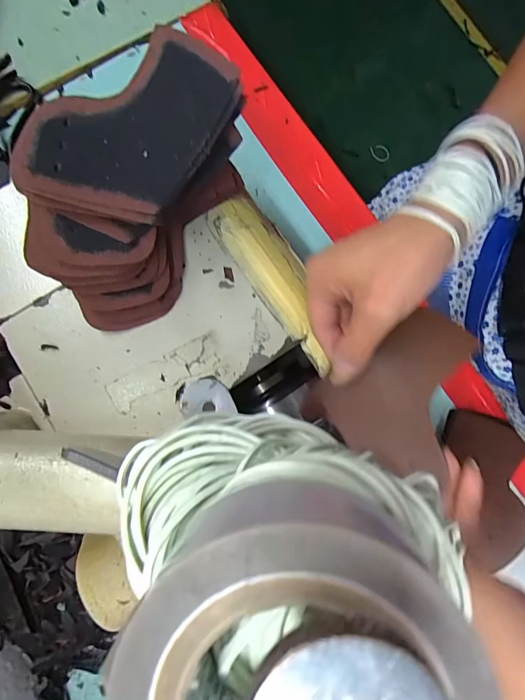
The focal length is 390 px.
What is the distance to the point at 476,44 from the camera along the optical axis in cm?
138.5

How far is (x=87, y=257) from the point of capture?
0.238 metres

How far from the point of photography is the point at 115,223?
23.8cm

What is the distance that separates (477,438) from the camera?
40.3cm

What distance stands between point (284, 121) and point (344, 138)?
1.159 meters

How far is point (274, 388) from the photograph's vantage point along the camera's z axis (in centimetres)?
30.0

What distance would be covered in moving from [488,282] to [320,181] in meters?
0.226

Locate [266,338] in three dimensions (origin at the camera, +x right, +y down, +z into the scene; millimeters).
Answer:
(3, -8, 280)

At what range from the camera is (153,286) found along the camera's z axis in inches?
10.48

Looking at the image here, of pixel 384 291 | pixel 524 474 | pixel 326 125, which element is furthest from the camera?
pixel 326 125

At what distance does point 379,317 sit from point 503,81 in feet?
0.537

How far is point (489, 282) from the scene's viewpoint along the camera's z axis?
31.5 centimetres

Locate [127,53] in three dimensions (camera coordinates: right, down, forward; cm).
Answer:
(-16.4, -35.9, 45.5)

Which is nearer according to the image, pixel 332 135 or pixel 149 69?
pixel 149 69

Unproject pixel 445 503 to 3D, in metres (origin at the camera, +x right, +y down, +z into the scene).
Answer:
(0.108, 0.091, 0.235)

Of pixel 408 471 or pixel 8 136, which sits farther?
pixel 8 136

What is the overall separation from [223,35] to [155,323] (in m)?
0.413

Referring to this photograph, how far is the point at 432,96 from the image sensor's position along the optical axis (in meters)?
1.439

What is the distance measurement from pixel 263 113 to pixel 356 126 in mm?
1166

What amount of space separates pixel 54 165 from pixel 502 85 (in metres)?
0.273

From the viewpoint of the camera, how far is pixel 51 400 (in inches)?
10.66

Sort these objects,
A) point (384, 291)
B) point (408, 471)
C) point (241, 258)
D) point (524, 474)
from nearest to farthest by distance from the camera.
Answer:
point (384, 291)
point (408, 471)
point (241, 258)
point (524, 474)

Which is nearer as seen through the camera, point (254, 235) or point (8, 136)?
point (254, 235)
